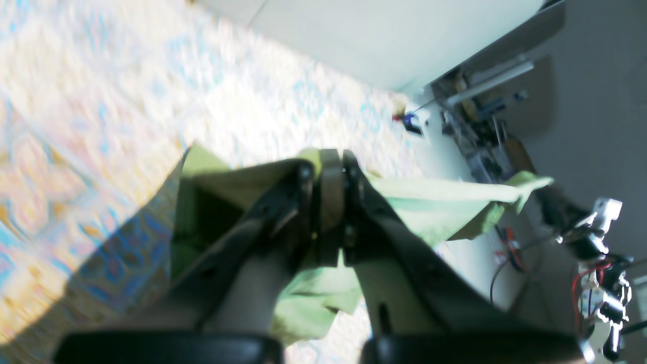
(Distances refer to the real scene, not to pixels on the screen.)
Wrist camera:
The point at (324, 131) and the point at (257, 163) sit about 7.6 inches from each other.
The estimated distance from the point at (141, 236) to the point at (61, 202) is 3.0 inches.
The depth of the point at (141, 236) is 11.8 inches.
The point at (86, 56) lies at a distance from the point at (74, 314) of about 11.5 inches.
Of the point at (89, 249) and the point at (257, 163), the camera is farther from the point at (257, 163).
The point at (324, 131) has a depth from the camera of 22.9 inches.
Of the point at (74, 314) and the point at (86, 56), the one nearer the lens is the point at (74, 314).
